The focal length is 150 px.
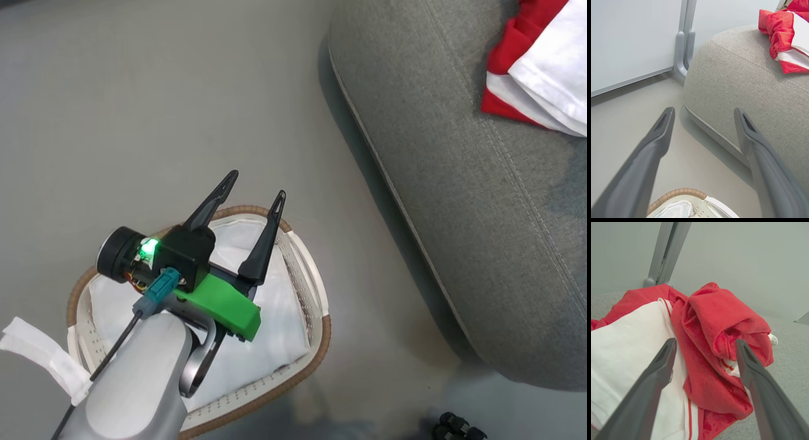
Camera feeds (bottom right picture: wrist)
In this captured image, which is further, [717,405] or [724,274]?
[724,274]

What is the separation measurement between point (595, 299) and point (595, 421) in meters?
0.21

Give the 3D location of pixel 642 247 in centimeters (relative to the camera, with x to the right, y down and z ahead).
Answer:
(-17.9, -25.9, 45.0)

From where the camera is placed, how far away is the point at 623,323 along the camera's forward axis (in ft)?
0.47

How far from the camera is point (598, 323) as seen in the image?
0.15m

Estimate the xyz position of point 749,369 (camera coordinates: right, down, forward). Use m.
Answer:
(0.027, 0.021, 0.081)

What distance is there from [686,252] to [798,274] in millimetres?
565

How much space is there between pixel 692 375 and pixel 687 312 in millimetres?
59

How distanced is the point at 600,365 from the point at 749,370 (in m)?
0.12

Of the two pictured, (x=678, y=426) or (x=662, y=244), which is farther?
(x=662, y=244)

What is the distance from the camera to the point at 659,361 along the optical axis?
8.3 centimetres

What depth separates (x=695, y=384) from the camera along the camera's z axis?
13.6 cm

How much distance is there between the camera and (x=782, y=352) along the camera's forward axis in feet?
1.21

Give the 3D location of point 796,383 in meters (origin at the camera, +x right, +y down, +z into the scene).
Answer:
(0.198, 0.109, 0.301)

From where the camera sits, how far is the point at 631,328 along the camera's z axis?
0.472ft

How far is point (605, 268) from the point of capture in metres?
0.47

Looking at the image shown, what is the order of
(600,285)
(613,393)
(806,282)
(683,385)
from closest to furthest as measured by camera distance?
(613,393)
(683,385)
(600,285)
(806,282)

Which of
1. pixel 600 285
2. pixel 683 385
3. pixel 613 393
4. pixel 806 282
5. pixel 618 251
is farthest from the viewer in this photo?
pixel 806 282

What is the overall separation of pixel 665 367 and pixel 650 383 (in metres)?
0.01

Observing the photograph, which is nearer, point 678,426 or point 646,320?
point 678,426

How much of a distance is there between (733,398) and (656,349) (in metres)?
0.09

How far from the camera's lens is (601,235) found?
1.308ft

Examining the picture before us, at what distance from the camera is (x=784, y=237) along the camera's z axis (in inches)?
21.40
